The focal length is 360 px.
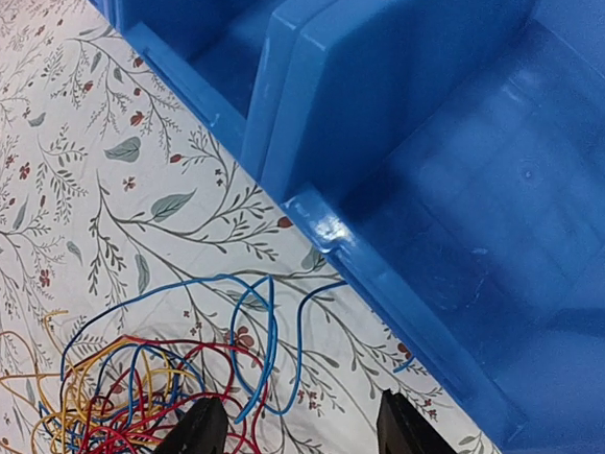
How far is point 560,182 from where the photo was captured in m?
0.164

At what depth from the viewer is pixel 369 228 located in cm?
17.9

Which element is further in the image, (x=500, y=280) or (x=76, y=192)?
(x=76, y=192)

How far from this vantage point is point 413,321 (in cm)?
11.7

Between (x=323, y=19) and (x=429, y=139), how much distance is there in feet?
0.389

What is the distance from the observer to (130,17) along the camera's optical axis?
0.554 feet

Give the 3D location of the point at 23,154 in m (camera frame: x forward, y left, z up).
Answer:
(0.248, 0.252, 0.066)

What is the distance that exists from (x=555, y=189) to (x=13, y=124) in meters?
0.448

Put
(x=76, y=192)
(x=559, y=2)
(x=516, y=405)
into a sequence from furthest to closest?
(x=76, y=192), (x=559, y=2), (x=516, y=405)

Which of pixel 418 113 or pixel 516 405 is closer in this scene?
pixel 516 405

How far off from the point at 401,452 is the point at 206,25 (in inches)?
10.09

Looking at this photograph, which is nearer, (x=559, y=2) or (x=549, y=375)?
(x=549, y=375)

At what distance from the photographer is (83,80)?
0.249m

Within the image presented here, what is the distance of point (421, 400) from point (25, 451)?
30.9 cm

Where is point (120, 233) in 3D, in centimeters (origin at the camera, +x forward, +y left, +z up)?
(20.9, 11.7, -0.4)

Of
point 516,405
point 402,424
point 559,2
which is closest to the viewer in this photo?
point 402,424

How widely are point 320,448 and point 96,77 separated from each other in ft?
1.033

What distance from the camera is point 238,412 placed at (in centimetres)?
17.4

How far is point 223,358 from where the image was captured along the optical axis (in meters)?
0.182

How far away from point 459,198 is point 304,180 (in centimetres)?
9.2

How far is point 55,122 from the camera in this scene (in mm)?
246

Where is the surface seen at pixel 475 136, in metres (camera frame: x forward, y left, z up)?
(0.178, -0.096, 0.050)

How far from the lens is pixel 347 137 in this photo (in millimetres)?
130
